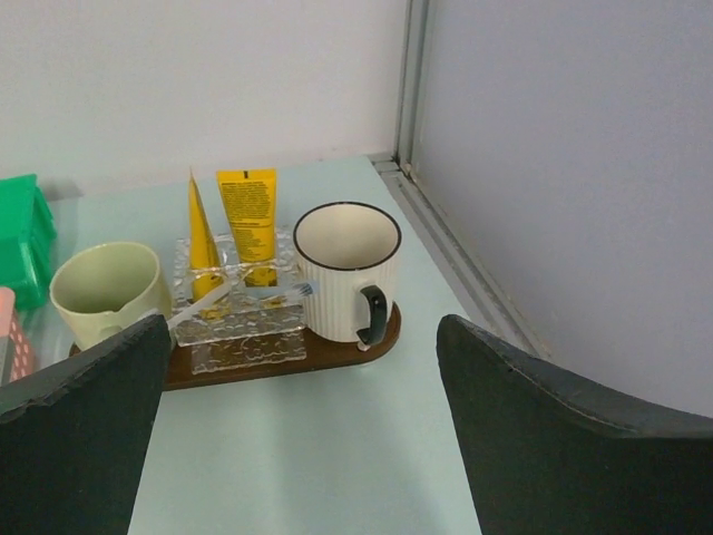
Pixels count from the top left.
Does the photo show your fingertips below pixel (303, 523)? No.
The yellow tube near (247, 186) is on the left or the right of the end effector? Left.
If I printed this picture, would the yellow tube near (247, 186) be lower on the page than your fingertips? No.
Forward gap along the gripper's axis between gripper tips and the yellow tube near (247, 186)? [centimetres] Approximately 20.1 centimetres.
